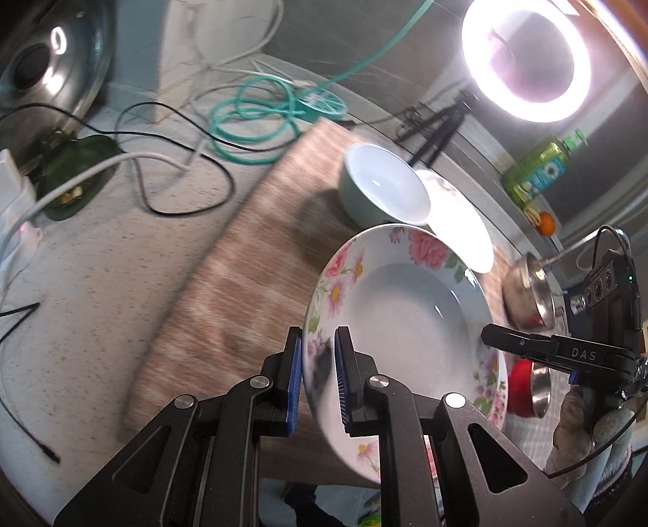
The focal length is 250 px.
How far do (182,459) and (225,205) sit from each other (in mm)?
251

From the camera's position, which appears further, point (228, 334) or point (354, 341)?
point (228, 334)

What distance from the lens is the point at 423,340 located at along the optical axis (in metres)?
0.17

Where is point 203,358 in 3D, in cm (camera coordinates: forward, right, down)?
(16.2, -8.6, 6.6)

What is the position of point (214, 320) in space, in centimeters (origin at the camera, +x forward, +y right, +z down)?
(17.7, -8.1, 3.9)

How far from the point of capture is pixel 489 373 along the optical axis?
0.16 metres

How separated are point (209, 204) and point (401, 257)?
0.20 meters

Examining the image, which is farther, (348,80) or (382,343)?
(348,80)

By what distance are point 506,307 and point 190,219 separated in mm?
481

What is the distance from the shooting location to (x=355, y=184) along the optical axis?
8.21 inches

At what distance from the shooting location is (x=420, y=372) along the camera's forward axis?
16.3 cm

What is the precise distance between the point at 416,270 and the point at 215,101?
1.341ft

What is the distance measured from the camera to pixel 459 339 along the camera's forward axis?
7.21 inches

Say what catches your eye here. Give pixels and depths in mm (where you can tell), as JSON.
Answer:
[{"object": "teal hose", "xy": [259, 121], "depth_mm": 339}, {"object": "ring light", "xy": [527, 61]}, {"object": "deep floral plate", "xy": [409, 323], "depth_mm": 172}, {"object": "pale green bowl", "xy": [381, 191], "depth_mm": 272}, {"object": "dark green dish", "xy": [91, 152]}]

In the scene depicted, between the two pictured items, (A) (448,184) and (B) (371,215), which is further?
(A) (448,184)

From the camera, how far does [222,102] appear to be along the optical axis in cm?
32.4

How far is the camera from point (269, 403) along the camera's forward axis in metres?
0.07

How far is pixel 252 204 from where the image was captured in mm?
223
